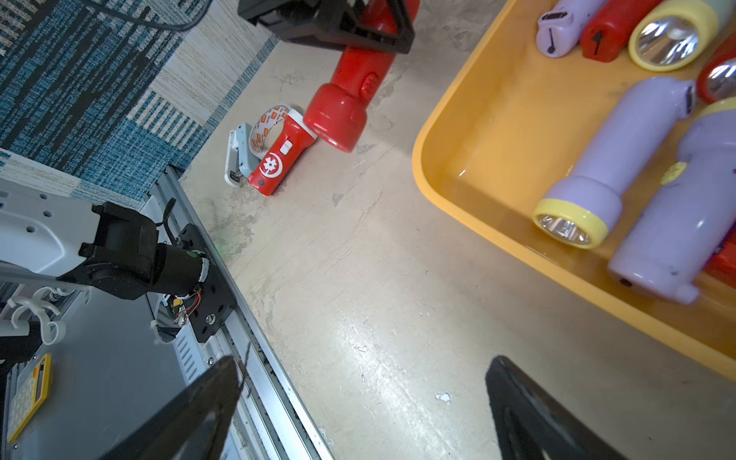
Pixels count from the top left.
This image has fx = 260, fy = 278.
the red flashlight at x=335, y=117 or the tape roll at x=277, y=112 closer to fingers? Checking the red flashlight at x=335, y=117 against the tape roll at x=277, y=112, the one nearer my gripper is the red flashlight.
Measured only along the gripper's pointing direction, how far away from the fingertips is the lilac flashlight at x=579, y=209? Counting only the direction the gripper points, the lilac flashlight at x=579, y=209 is ahead of the jaw tips by 10.6 centimeters.
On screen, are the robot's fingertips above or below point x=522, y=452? The robot's fingertips appear above point x=522, y=452 in the photo.
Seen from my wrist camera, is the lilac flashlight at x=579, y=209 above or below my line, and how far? The gripper's vertical error to the lilac flashlight at x=579, y=209, expressed in its own frame, is 1.8 centimeters up.
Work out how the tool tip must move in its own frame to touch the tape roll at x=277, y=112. The TCP reaches the tape roll at x=277, y=112 after a tool-frame translation of 14.2 centimeters left, 5.7 centimeters up and 38.6 centimeters forward.
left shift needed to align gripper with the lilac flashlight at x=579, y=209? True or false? False.
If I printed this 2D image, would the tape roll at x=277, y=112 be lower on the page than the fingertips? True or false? False.
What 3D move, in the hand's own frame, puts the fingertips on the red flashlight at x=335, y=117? In the gripper's own frame, the offset from the fingertips to the red flashlight at x=335, y=117 is 2.2 centimeters left, 7.1 centimeters up and 14.1 centimeters forward.
